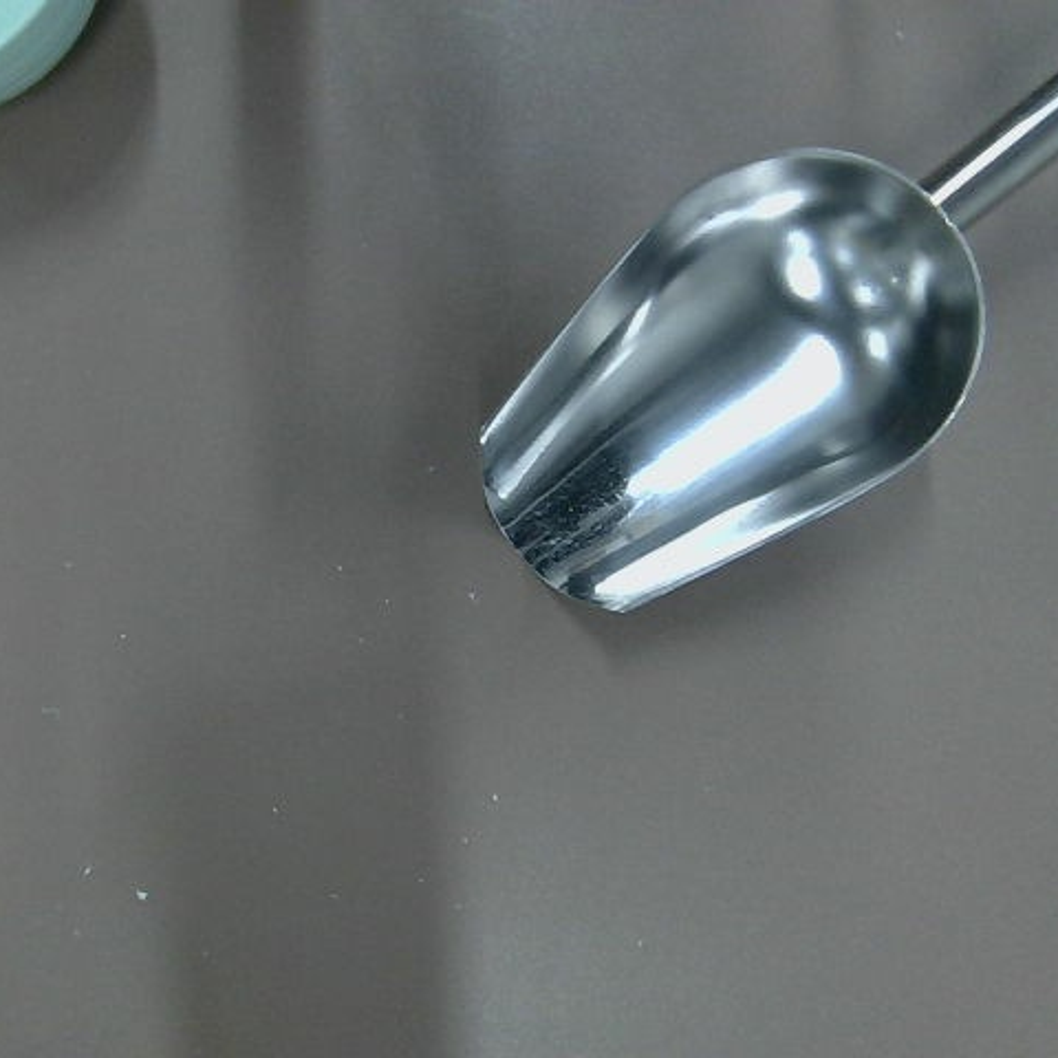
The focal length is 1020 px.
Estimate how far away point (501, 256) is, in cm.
33.5
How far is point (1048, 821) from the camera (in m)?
0.306
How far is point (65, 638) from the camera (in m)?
0.338
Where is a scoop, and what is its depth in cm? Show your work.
Position in the image: (743, 373)
Edges: (749, 163), (900, 465)
Size in pixels = sqrt((900 - 749)**2 + (465 - 163)**2) = 338 px
Real size ~ 9.7 cm
Depth = focal length * real size / size in pixels = 1020 * 9.7 / 338 = 29.3 cm
